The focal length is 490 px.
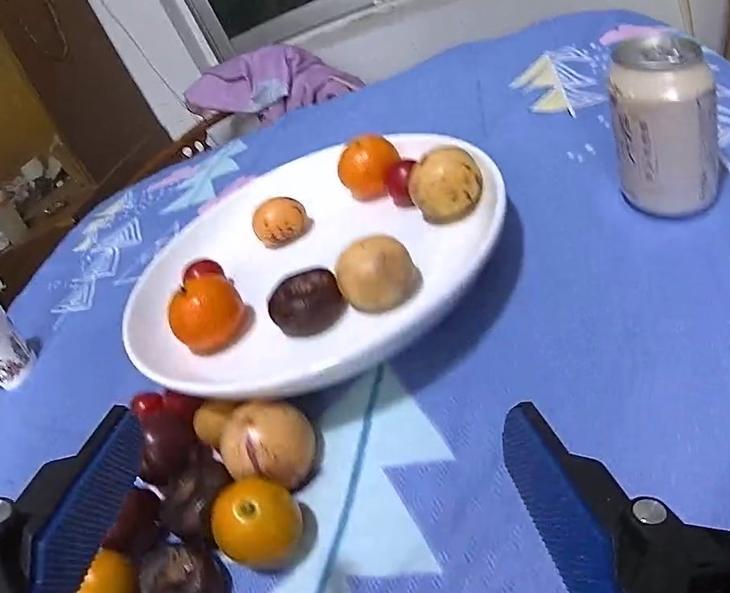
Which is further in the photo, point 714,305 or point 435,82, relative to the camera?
point 435,82

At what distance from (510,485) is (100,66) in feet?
5.078

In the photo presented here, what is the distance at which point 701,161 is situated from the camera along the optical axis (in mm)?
210

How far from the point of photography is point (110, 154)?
1.249 m

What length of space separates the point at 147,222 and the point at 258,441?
44.1 cm

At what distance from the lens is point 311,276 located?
27.2 centimetres

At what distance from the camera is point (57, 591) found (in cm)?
6.2

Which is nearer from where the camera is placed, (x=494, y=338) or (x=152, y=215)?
(x=494, y=338)

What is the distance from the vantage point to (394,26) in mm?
1244

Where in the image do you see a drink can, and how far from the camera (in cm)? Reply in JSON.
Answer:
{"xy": [665, 127], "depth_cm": 20.4}

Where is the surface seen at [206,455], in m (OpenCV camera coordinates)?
(-0.079, 0.082, 0.233)

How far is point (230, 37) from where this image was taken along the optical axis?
1426 mm

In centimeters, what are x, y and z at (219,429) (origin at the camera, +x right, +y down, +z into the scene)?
(-7.1, 6.7, 23.1)

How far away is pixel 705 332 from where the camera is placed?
7.17 inches

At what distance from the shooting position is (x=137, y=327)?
0.293 m

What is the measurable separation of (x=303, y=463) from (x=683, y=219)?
0.784ft

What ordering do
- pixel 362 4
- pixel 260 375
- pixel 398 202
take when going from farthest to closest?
pixel 362 4
pixel 398 202
pixel 260 375

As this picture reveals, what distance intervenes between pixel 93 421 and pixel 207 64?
1.402m

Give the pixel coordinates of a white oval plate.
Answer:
(451, 275)
